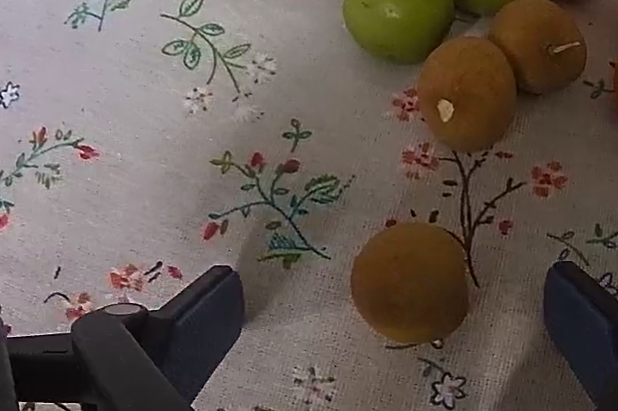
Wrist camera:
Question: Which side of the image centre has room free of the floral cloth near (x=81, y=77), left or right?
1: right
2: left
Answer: 1

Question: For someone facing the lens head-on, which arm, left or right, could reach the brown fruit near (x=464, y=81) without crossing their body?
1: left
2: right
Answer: 1

